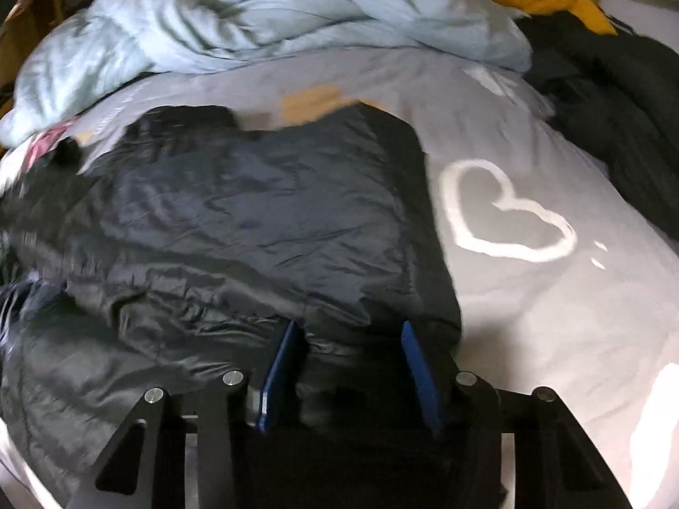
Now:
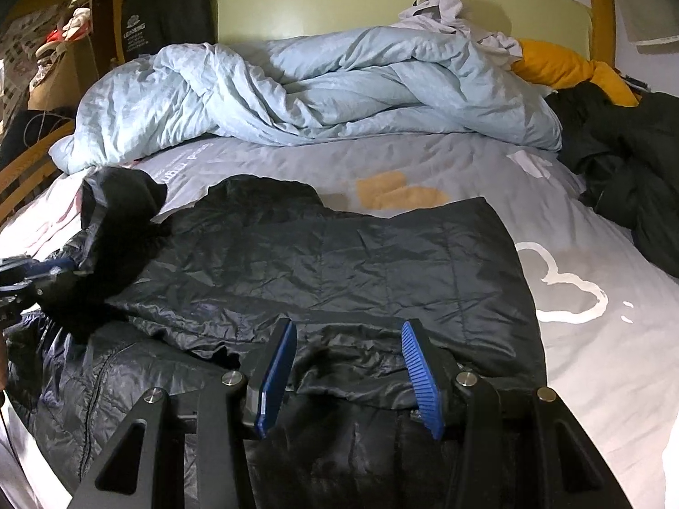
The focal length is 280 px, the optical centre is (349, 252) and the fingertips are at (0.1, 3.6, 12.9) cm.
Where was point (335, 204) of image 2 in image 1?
[253, 124]
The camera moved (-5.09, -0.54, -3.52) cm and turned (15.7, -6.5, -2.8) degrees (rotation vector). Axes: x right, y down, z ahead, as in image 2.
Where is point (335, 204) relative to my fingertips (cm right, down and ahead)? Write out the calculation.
Same point in image 1: (253, 124)
Lens distortion: too large to triangulate
Estimated depth ≈ 37.0 cm
Right of the camera ≈ -1.9 cm
Down from the camera ≈ -6.5 cm
From the fingertips = (right, down, depth) − fingertips = (-1.9, -6.5, 37.0) − (0.1, 3.6, 12.9) = (-2.0, -10.1, 24.1) cm
Between the fingers? no
